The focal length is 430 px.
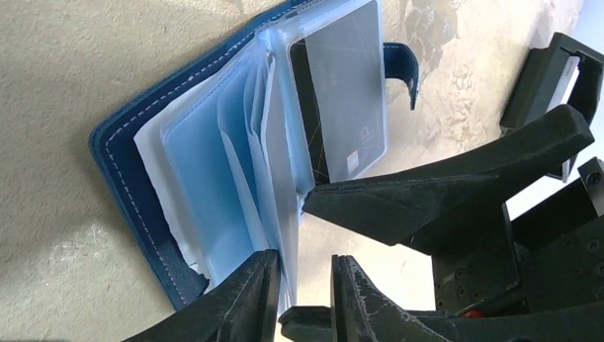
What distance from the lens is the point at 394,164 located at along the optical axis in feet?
0.995

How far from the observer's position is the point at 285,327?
0.497ft

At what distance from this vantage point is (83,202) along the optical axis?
0.135 metres

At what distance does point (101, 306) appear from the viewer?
0.494 ft

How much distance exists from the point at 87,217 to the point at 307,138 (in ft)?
0.298

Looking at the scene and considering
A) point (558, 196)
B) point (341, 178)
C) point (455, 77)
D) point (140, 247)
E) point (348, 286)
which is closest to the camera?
point (348, 286)

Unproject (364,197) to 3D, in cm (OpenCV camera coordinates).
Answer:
(2.9, 1.2, 19.2)

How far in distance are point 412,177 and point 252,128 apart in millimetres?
76

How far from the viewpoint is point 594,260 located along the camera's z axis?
0.144 m

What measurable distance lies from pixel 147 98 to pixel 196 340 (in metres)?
0.089

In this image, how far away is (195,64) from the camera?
0.487ft

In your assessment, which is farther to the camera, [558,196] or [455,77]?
[455,77]

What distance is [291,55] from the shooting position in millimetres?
164

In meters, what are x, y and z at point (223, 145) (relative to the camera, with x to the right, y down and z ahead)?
(-0.029, -0.009, 0.160)

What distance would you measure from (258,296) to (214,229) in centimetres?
6.6

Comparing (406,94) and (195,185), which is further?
(406,94)

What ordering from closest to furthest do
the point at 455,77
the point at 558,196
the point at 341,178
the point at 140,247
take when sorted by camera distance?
the point at 140,247, the point at 558,196, the point at 341,178, the point at 455,77

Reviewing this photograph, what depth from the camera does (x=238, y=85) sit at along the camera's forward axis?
15.7cm

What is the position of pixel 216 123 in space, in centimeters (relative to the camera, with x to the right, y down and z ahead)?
(-3.0, -1.7, 15.5)

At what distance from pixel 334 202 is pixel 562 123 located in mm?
102

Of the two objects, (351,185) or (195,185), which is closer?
(195,185)

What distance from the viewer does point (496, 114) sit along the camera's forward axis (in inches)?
18.41

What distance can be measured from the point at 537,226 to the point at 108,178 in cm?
17.6
